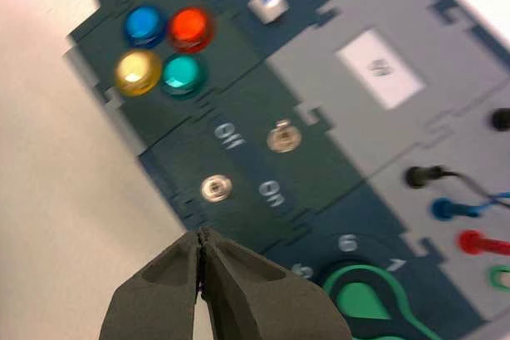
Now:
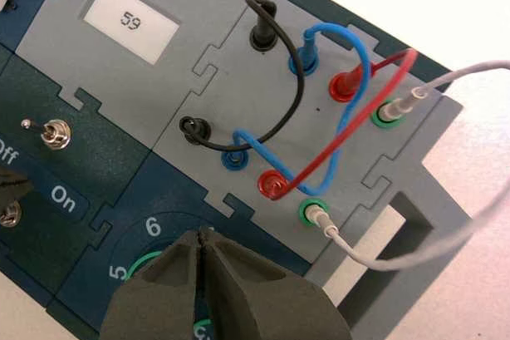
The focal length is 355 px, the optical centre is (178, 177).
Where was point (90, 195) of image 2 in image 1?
[298, 199]
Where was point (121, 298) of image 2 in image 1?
on the gripper
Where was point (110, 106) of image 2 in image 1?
[341, 132]
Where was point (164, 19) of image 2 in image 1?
[414, 77]
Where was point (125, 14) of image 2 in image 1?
[378, 61]
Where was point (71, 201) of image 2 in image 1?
[278, 198]
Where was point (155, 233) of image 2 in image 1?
[348, 249]
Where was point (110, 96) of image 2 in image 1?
[345, 123]
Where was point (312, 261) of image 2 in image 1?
[490, 318]
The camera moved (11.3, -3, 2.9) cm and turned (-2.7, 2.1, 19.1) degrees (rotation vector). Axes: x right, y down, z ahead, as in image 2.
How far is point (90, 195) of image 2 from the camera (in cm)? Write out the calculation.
Match in image 1: (298, 199)
Lens distortion: small
Corrected for the turn = (298, 199) rotated by (2.7, -2.1, -19.1) degrees = (282, 145)
Parallax in x = 282 - 90 = 192 px
Pixels from centre = 282 - 178 = 104 px
Depth = (focal length · move right - pixels from centre · move ahead) / parallax = (355 · 11.3 - 104 · 2.9) / 192 = (4011.5 - 301.6) / 192 = 3709.9 / 192 = 19.3 cm
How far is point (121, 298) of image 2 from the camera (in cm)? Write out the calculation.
Match in image 1: it moves with the camera, so can't triangulate
Estimated depth ≈ 8.0 cm
